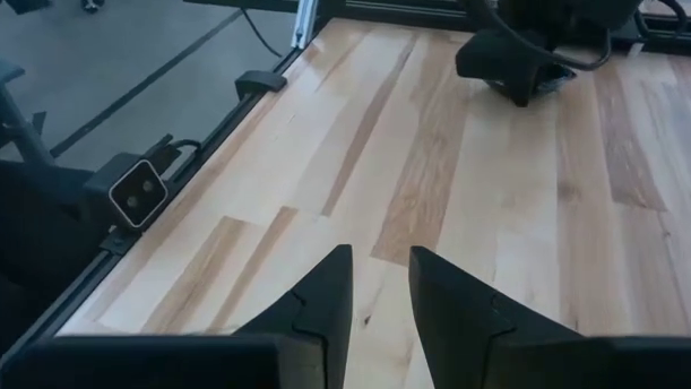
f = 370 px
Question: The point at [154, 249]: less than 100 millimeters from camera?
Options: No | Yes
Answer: No

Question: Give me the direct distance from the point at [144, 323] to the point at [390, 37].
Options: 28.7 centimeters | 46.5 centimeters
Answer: 46.5 centimeters

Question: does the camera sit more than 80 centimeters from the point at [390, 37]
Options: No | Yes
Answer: No

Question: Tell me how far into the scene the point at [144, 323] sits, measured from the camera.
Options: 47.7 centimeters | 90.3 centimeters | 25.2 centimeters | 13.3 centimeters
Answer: 25.2 centimeters

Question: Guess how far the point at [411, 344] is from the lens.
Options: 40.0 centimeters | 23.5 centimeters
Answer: 23.5 centimeters

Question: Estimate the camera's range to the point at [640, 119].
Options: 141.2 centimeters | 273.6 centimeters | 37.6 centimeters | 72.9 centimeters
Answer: 37.6 centimeters

